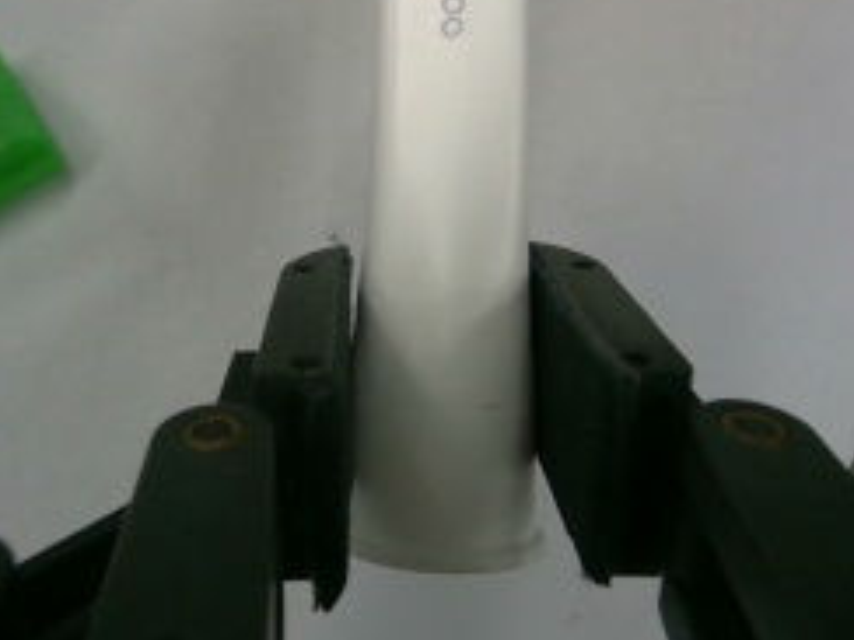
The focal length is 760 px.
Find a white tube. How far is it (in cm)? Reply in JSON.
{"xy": [442, 491], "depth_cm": 8.1}
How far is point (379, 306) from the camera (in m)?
0.08
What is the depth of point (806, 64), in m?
0.17
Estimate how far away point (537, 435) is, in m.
0.08
